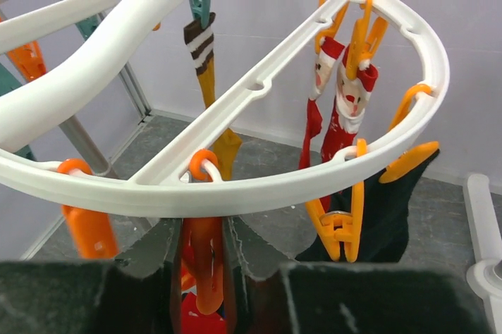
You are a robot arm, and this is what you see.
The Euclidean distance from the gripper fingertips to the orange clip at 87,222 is 56 mm.
